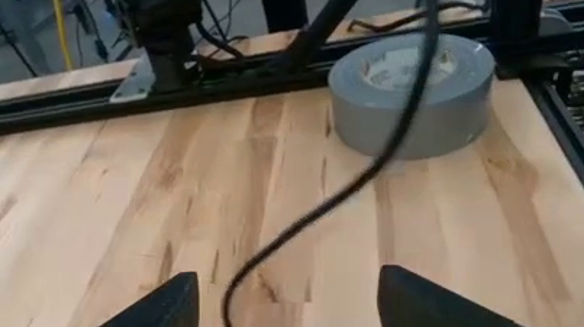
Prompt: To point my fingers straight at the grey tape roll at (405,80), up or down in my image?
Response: Up.

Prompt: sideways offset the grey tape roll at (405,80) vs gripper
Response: Right 0.122 meters.

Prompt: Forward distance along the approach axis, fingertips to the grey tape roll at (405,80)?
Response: ~0.316 meters.

